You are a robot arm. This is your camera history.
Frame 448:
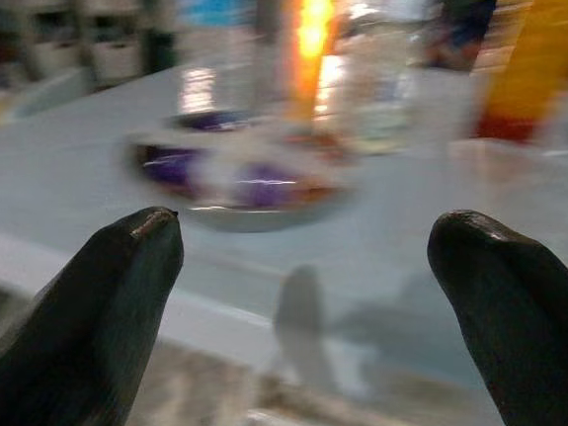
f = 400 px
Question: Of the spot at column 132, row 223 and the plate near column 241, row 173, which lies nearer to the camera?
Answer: spot at column 132, row 223

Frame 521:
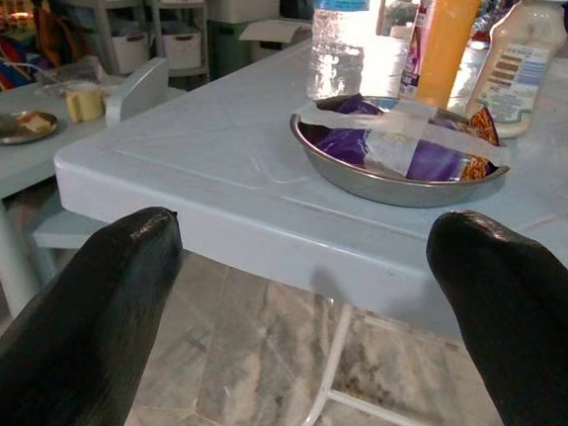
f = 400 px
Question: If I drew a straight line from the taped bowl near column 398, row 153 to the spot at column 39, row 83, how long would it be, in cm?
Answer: 126.7

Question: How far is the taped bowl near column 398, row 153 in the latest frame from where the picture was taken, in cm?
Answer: 28.9

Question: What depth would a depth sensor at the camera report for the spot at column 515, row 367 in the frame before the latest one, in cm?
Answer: 7.0

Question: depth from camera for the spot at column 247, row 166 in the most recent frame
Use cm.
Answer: 31.6

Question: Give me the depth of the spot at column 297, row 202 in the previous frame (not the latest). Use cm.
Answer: 25.8

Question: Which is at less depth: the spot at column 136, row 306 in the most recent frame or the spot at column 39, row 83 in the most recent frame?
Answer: spot at column 136, row 306 in the most recent frame

